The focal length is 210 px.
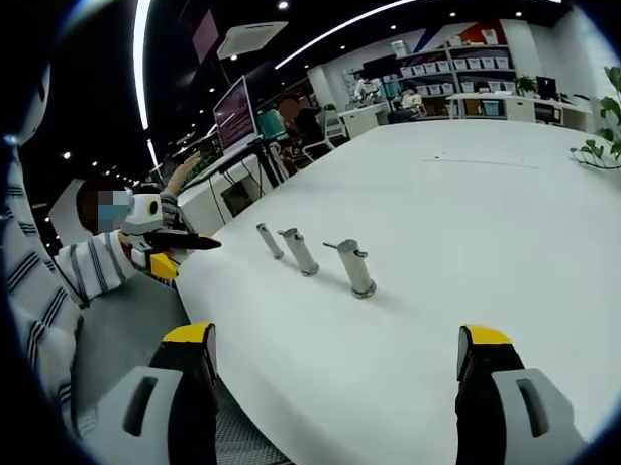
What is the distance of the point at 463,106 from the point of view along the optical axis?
3090mm

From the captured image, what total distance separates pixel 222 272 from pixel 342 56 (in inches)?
246.90

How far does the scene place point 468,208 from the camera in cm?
25.0

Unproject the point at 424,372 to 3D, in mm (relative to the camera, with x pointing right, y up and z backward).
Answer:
(86, -110, -123)

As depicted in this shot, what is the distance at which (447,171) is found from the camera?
0.359 m

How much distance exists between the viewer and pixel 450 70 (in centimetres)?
287.6

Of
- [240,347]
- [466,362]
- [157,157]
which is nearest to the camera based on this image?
[466,362]

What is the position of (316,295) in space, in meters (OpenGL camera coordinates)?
(0.007, -0.074, -0.246)

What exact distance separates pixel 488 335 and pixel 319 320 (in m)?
0.171

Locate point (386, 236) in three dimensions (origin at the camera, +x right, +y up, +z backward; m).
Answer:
(0.104, -0.005, -0.281)

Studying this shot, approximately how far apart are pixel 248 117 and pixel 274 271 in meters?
0.570

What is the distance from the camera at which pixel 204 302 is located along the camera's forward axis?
12.87 inches

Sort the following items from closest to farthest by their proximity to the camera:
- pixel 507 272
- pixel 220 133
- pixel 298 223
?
pixel 507 272
pixel 298 223
pixel 220 133

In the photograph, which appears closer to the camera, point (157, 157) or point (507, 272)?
point (507, 272)

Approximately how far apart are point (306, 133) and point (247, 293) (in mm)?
2186

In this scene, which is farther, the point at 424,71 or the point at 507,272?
the point at 424,71

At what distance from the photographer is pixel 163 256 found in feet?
0.771

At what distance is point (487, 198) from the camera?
0.247 metres

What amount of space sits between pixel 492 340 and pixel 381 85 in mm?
4135

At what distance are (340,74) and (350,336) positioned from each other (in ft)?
20.839

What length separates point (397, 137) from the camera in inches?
28.10

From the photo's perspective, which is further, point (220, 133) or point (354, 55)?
point (354, 55)

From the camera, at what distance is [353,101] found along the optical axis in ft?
15.237
